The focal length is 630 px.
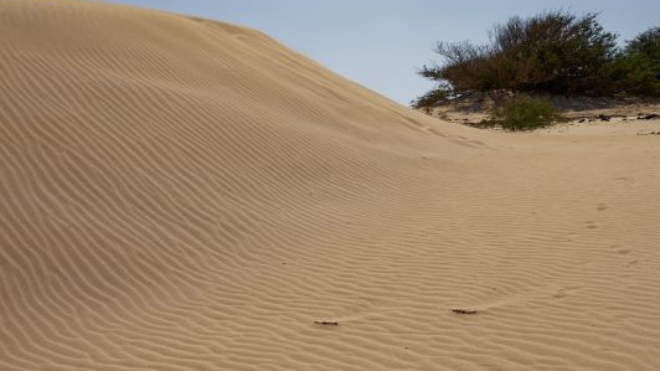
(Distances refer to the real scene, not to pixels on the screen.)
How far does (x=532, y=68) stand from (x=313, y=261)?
2189 centimetres

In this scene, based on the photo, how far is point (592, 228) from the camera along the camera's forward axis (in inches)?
247

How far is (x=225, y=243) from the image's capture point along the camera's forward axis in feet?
21.5

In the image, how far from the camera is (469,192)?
870 cm

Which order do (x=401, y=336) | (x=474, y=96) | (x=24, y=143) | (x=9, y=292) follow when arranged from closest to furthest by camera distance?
1. (x=401, y=336)
2. (x=9, y=292)
3. (x=24, y=143)
4. (x=474, y=96)

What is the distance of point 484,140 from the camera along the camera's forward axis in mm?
13746

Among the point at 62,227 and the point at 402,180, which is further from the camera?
the point at 402,180

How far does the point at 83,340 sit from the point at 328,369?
1917 millimetres

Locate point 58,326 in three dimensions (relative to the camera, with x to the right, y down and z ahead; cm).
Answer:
(-198, 104, 493)

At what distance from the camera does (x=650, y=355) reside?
340 cm

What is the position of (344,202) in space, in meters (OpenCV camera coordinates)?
(0.20, 0.22, 8.15)

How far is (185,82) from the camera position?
11.1 m

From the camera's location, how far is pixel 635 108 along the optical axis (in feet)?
78.8

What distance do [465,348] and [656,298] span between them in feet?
4.92

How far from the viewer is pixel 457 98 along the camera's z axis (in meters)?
27.7

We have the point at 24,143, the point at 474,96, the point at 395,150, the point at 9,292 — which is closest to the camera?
the point at 9,292

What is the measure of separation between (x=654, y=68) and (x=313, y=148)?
2263 centimetres

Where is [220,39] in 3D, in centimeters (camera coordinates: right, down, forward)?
(-248, -336, 1491)

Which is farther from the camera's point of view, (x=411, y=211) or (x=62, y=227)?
(x=411, y=211)

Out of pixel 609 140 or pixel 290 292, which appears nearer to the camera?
pixel 290 292

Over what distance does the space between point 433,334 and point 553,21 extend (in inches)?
1058

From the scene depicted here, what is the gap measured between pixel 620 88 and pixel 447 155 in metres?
18.4

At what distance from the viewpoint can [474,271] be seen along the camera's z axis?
17.6 ft
